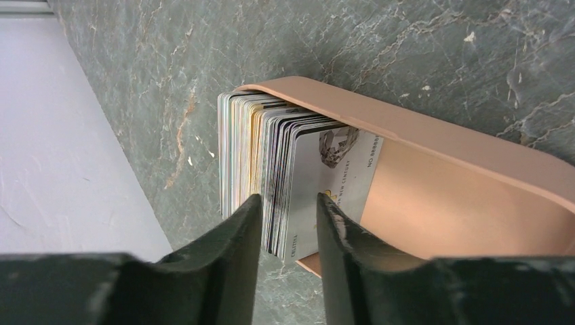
(1) Relative to the gripper, is the salmon-pink tray near [461, 183] on the right or the left in this photo?
A: left
B: right
Solution: B
(2) Which direction, right or left, would a robot push the credit cards near [271, 149] to get it to the salmon-pink tray near [461, 183]?
A: right
B: left
Solution: A
